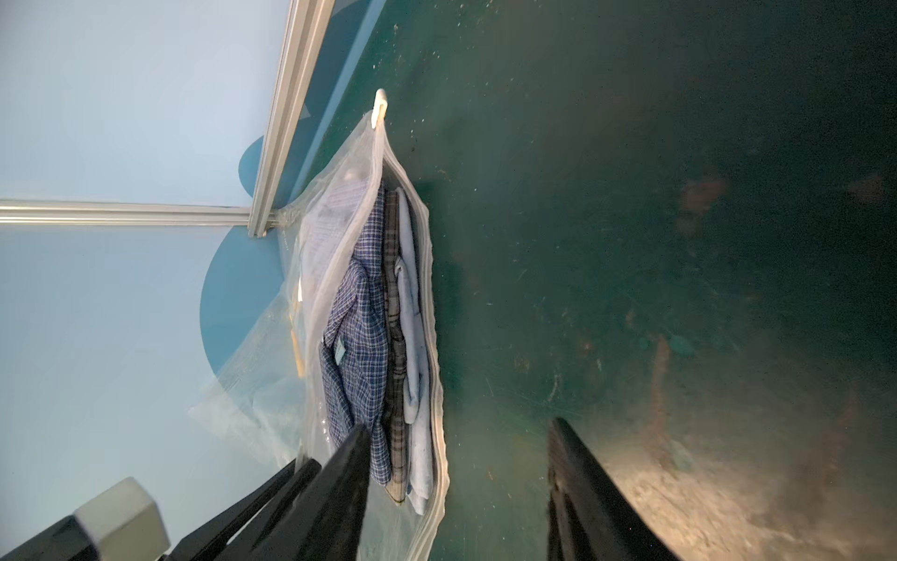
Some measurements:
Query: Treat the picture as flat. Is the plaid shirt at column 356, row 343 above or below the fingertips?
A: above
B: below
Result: A
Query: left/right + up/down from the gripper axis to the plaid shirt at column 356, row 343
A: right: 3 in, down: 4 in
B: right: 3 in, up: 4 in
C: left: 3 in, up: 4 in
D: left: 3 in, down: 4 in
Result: D
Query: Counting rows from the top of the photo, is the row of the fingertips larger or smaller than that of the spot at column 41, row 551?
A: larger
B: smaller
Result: B
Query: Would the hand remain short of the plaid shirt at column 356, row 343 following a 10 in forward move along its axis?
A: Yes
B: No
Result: B
